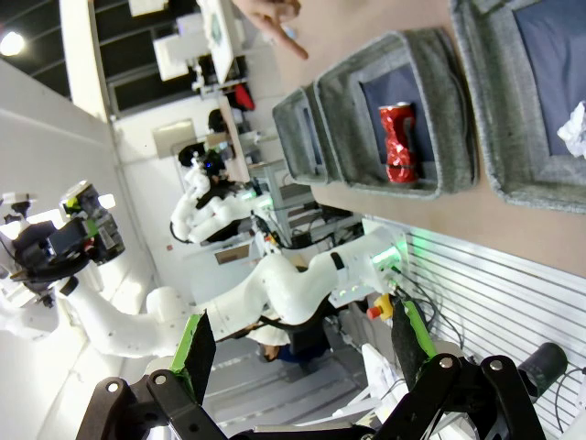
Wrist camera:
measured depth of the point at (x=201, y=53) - 4037 mm
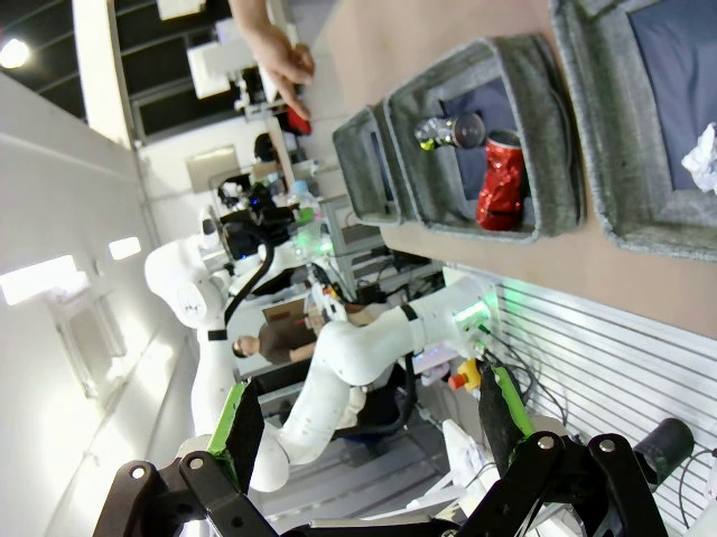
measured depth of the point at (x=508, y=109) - 449 mm
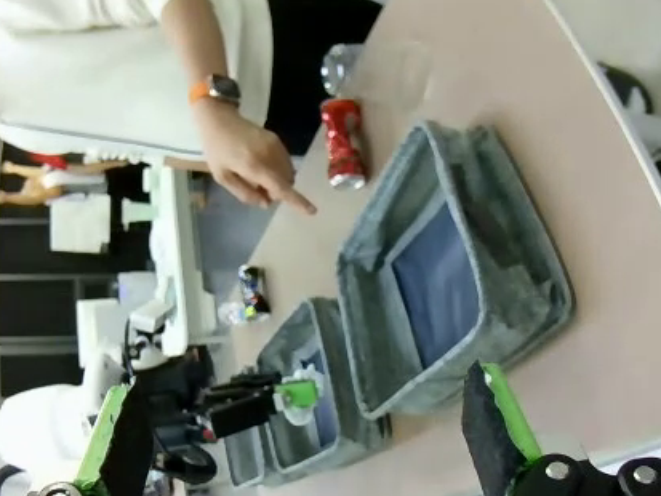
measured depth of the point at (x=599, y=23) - 1386 mm
